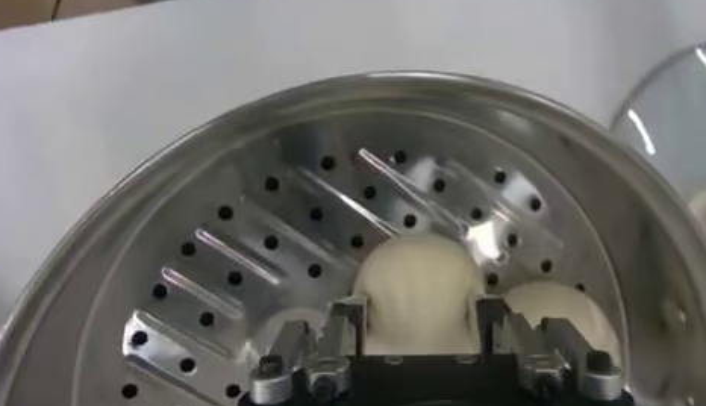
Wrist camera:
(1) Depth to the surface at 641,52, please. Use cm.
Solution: 40.4 cm
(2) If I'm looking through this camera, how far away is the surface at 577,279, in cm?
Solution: 25.8 cm
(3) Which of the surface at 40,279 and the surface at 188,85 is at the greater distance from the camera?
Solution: the surface at 188,85
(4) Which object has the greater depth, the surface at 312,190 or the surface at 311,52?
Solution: the surface at 311,52
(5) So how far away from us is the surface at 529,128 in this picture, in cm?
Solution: 23.0 cm
